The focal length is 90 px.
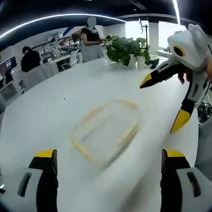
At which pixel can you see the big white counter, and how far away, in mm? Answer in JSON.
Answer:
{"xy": [41, 119], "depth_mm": 339}

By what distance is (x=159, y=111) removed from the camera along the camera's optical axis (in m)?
0.305

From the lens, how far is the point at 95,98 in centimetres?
41.0

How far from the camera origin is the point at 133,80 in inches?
20.86

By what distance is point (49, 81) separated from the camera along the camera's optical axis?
28.47 inches

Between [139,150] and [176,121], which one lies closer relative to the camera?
[176,121]

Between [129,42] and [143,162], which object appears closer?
[143,162]

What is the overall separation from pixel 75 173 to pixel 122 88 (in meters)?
0.410

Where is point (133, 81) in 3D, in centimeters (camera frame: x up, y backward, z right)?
(13.9, -51.1, 15.4)

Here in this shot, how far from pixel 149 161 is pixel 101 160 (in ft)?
0.386

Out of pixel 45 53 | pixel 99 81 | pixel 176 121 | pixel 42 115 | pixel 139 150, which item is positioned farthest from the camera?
pixel 45 53

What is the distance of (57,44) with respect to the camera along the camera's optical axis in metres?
3.551

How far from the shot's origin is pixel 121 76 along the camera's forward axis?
0.592m

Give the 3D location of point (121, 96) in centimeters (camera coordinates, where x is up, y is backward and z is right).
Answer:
(4.2, -40.5, 6.6)

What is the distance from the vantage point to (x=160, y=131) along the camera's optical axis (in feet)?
0.788

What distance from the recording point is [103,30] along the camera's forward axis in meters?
4.885

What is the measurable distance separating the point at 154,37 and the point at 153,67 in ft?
16.327

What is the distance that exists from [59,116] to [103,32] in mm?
6914
